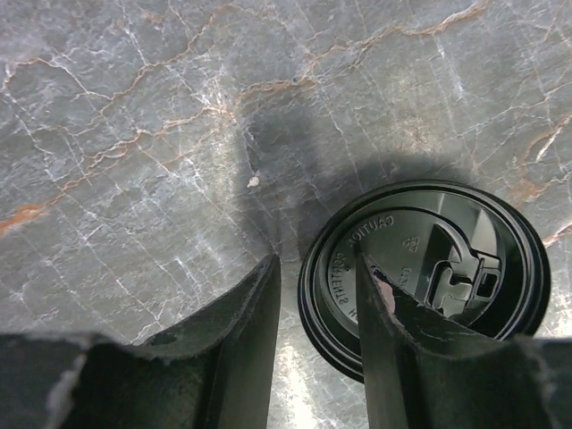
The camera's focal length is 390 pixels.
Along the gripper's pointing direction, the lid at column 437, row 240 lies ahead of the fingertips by 0.3 inches.
